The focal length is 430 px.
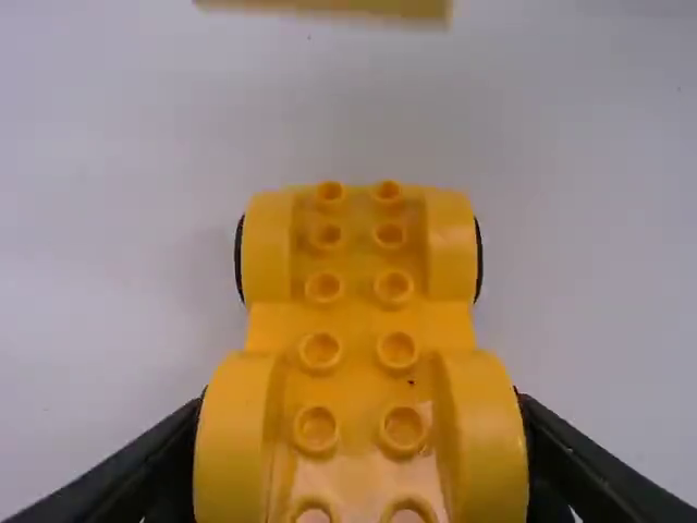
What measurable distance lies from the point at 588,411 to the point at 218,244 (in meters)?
0.118

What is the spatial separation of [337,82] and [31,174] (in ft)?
0.443

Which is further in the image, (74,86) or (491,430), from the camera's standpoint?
(74,86)

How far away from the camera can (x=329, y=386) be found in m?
0.085

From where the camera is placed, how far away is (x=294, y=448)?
0.254ft

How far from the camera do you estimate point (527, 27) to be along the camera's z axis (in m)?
0.246

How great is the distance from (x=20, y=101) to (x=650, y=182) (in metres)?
0.274

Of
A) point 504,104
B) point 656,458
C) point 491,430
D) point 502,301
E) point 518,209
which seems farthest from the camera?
point 504,104

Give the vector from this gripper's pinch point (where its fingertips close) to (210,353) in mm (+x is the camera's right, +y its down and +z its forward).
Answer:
(-41, -10, 21)

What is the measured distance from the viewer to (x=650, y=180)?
162 mm

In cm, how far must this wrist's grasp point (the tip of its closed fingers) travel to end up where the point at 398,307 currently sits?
2.6

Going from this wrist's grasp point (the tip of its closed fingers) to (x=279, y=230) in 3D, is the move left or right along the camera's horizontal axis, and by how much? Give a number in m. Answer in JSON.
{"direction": "left", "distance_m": 0.019}

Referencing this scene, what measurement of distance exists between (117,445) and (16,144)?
14.5 centimetres

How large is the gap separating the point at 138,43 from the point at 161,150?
105mm

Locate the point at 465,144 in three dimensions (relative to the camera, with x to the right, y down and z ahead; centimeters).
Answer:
(4.4, -5.0, 17.5)

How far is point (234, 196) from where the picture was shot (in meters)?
0.155

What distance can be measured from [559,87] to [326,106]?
11.3 cm

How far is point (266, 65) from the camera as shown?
215 millimetres

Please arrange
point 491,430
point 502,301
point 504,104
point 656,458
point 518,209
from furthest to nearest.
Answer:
1. point 504,104
2. point 518,209
3. point 502,301
4. point 656,458
5. point 491,430

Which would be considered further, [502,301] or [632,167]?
[632,167]

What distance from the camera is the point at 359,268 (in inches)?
3.96

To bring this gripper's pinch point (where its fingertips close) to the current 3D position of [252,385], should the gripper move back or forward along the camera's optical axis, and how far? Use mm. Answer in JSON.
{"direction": "back", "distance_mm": 19}

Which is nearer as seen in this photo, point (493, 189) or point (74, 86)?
point (493, 189)

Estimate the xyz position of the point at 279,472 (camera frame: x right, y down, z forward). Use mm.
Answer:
(-14, 37, 75)

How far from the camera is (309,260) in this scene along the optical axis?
10.1cm

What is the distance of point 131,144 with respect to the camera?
6.86 inches

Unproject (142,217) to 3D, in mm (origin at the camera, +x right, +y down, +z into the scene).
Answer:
(-76, -17, 148)
